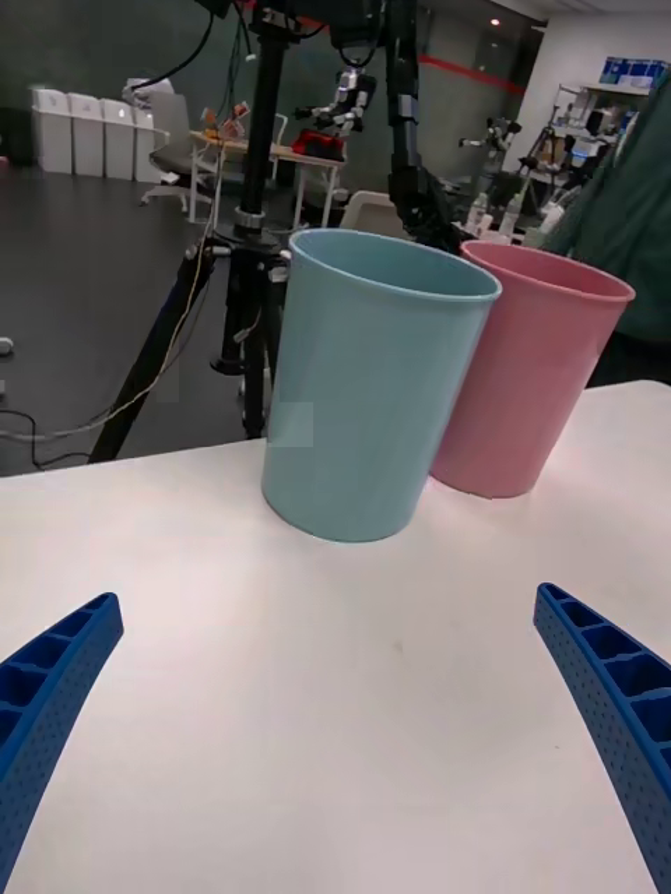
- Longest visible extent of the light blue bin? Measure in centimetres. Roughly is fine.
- 27 centimeters
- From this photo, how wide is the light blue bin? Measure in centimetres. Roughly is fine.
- 14 centimeters
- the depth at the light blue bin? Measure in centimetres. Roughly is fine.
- 39 centimeters
